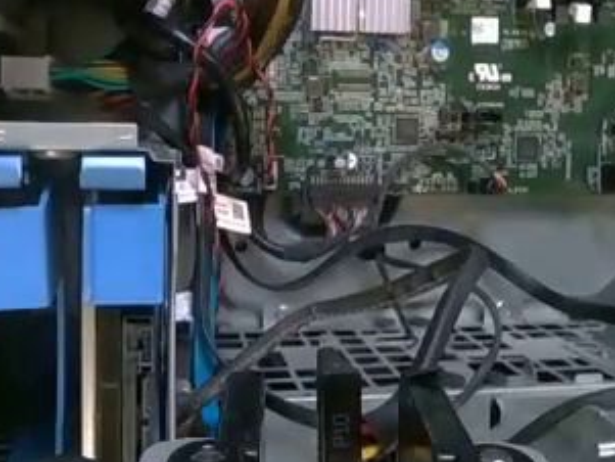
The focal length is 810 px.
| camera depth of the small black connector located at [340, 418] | 164mm |
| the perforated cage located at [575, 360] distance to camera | 335mm |
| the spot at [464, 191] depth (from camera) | 372mm |
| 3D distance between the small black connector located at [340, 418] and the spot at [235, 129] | 136mm |
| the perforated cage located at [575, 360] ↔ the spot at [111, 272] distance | 206mm |
